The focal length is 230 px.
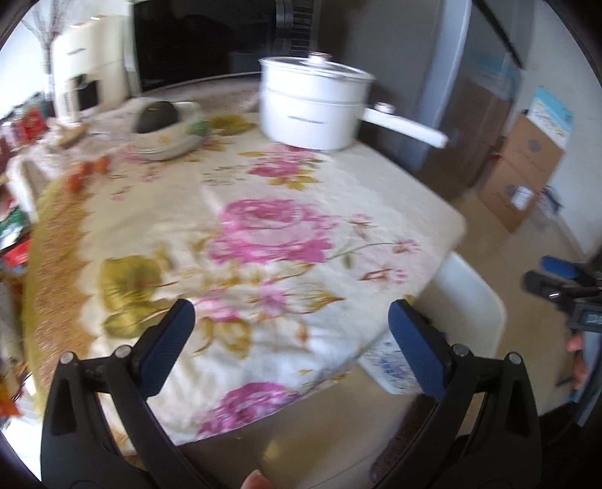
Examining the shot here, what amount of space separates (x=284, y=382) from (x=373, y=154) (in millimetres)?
481

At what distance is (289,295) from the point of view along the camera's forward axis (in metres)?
0.25

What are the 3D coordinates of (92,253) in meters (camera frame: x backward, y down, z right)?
(-0.248, 0.024, -0.292)

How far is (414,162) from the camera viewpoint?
20.97 inches

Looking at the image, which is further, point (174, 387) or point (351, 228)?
point (351, 228)

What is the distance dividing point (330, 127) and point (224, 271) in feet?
1.08

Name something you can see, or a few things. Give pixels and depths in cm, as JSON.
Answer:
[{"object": "rice cooker", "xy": [307, 110], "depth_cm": 37.6}, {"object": "floral cloth", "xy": [271, 233], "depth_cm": 30.1}, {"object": "long handle", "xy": [406, 127], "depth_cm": 41.9}]

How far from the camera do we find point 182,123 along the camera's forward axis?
0.36 m

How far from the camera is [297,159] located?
430 mm

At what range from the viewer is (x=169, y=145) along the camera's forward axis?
0.37 meters

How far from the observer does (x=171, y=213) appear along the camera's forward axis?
31.4cm

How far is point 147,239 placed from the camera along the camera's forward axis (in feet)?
0.91

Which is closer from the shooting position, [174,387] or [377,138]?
[174,387]

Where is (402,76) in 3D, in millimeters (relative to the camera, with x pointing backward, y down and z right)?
(-441, -416, 289)

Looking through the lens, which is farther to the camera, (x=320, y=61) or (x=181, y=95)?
(x=181, y=95)

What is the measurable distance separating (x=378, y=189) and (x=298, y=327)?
0.29m

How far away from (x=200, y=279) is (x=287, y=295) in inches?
4.02

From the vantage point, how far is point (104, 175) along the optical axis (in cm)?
36.1
